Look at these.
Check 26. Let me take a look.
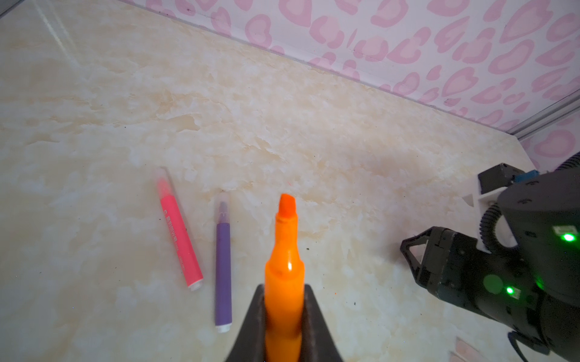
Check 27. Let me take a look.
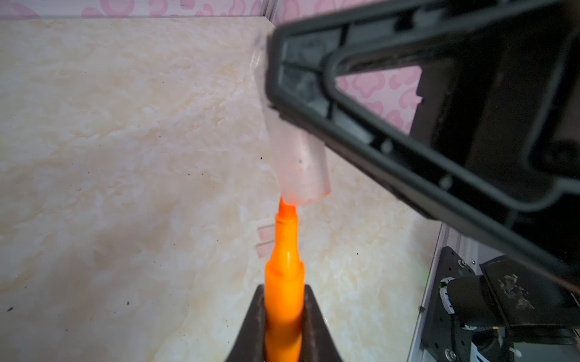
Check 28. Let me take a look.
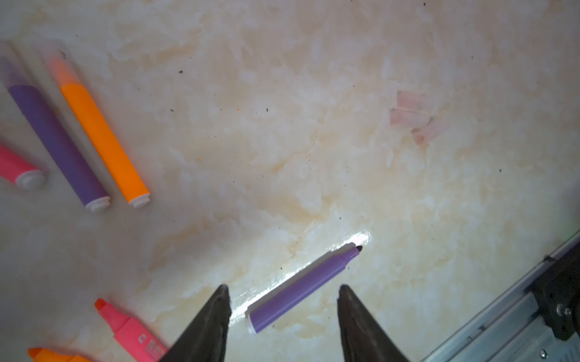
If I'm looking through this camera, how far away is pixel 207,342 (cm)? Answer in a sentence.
The depth is 7 centimetres.
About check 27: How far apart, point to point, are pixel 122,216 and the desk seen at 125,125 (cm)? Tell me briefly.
13 centimetres or so.
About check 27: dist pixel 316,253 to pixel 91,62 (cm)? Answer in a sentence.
They're about 44 centimetres apart.
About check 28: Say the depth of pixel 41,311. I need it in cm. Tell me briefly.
Around 15 centimetres.
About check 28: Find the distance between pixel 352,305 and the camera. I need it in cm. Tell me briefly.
Around 8 centimetres.
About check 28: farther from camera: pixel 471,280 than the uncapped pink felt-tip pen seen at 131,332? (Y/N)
Y
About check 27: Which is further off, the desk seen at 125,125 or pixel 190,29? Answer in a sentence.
Pixel 190,29 is the farther one.
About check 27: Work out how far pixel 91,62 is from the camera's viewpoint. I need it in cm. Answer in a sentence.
That's 31 centimetres.
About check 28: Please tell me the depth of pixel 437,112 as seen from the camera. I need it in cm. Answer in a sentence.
It's roughly 24 centimetres from the lens.
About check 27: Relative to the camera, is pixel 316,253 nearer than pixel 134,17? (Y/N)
Y
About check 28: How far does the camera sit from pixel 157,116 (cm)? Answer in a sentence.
The depth is 17 centimetres.
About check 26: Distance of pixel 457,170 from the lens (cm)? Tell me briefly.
43 centimetres.
